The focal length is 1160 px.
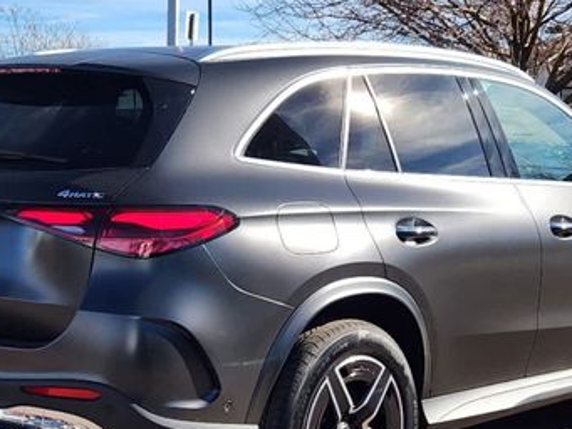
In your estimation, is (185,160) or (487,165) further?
(487,165)

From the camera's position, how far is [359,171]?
4.29m

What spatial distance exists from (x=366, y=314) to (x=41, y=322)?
1218mm

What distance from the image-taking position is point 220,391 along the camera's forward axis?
12.0 feet

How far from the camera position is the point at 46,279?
12.1 feet

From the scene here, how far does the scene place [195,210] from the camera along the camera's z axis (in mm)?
3694

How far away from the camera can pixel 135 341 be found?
3552 mm

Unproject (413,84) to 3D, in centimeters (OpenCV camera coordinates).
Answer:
(52, -53, 474)

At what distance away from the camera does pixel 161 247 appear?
11.9ft

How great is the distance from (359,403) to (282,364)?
456 mm

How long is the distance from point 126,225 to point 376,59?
58.1 inches

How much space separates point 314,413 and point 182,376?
562 mm

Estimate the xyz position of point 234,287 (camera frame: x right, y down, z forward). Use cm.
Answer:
(-17, 23, 369)

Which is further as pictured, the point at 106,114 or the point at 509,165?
the point at 509,165

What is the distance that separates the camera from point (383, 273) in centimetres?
415

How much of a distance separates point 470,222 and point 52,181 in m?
1.69

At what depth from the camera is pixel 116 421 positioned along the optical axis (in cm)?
358

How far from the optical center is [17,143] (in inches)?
159

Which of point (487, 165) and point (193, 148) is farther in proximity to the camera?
point (487, 165)

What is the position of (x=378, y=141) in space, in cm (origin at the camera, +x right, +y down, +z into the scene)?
(36, -28, 446)

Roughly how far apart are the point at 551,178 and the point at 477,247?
79 cm
